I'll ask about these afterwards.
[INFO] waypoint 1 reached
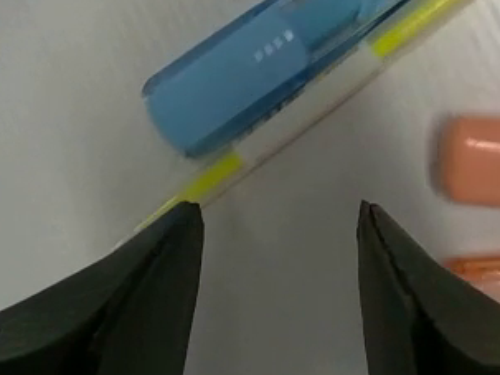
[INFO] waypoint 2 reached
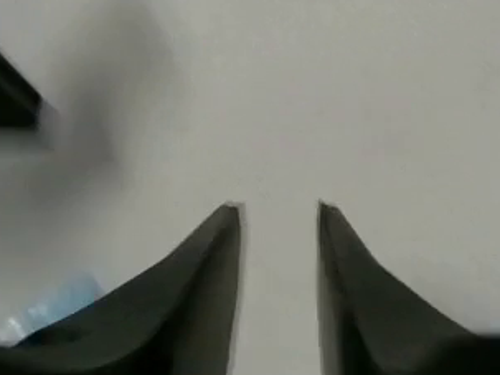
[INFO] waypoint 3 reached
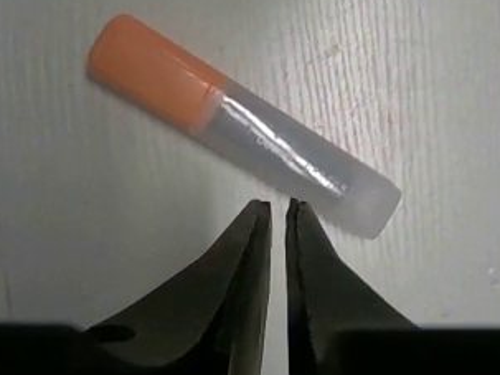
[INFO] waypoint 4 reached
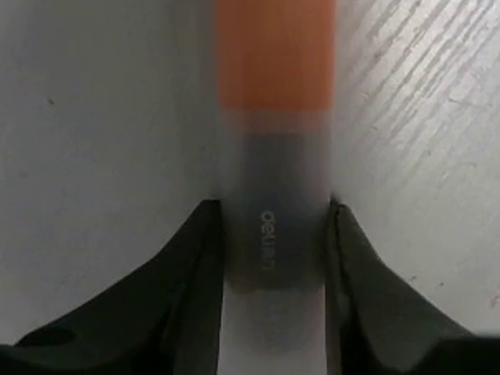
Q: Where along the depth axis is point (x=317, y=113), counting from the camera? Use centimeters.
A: 13cm
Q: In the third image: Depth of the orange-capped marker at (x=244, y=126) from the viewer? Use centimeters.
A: 22cm
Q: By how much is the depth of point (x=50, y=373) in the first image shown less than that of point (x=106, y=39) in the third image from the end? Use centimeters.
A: 33cm
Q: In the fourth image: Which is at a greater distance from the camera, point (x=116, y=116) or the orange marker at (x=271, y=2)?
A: Point (x=116, y=116)
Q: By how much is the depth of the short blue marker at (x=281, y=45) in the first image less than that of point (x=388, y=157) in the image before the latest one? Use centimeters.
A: 7cm
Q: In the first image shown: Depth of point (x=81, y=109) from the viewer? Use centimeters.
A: 20cm
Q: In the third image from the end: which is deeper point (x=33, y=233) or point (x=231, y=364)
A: Point (x=33, y=233)
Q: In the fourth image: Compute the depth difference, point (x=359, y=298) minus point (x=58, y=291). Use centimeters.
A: -7cm
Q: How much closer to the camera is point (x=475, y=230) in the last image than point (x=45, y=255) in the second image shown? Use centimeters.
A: 24cm
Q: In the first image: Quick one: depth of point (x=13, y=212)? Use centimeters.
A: 22cm
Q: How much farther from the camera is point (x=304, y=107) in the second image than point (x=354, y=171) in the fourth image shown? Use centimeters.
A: 16cm
